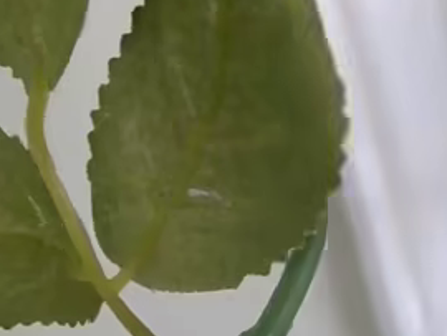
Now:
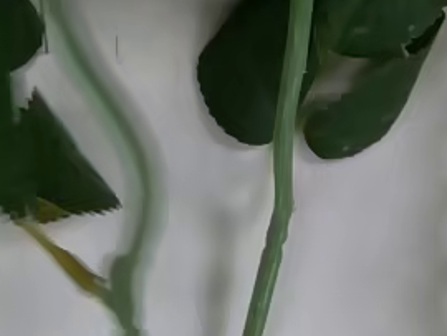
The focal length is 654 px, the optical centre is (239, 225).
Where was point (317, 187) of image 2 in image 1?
out of view
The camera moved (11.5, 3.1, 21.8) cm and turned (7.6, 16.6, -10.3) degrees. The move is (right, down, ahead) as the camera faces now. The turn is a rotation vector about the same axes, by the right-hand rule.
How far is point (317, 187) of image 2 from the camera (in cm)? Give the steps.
In image 1: out of view, so can't triangulate
Estimated depth ~ 18.7 cm
